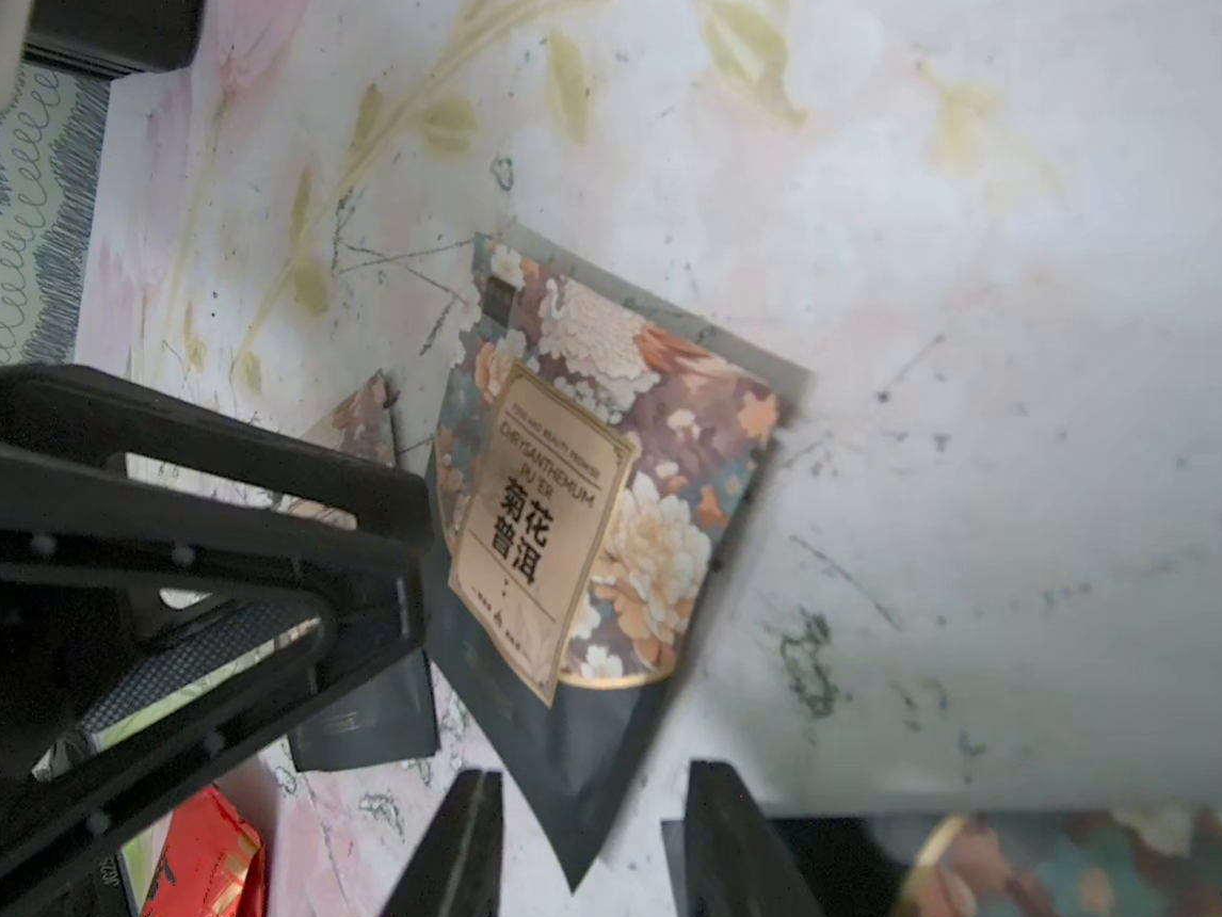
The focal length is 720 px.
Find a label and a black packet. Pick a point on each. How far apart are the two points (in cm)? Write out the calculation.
Label: at (556, 460), depth: about 13.7 cm
Black packet: at (569, 749), depth: about 13.1 cm
Offset in the image plane: about 4.9 cm
Depth offset = 13.7 - 13.1 = 0.6 cm
Distance = sqrt(offset in the image plane^2 + depth offset^2) = sqrt(4.9^2 + 0.6^2) = 4.9 cm
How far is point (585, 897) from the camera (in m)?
0.13
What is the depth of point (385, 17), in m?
0.20
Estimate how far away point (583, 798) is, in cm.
12.8
